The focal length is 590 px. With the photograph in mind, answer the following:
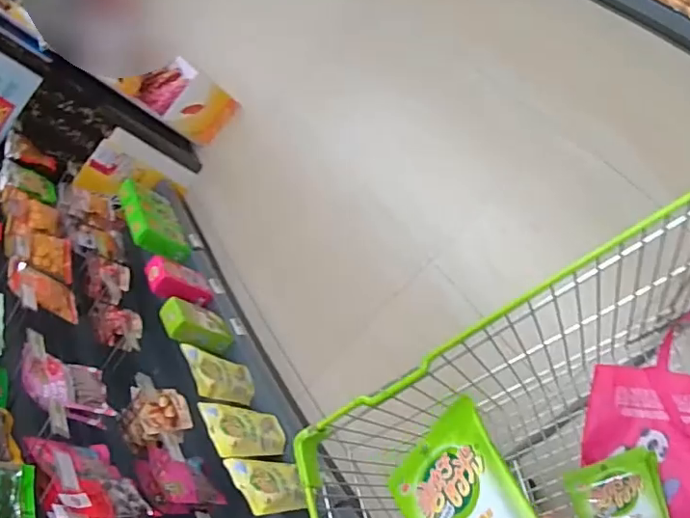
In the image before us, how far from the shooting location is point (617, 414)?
3.013 ft

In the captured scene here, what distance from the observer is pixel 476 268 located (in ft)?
6.175

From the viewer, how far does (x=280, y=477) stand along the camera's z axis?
1484 millimetres

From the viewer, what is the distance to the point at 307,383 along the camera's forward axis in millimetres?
1792

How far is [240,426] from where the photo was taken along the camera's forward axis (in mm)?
1559

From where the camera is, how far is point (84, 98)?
85.84 inches

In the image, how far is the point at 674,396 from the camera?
0.879 meters

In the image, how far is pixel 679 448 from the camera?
2.783ft
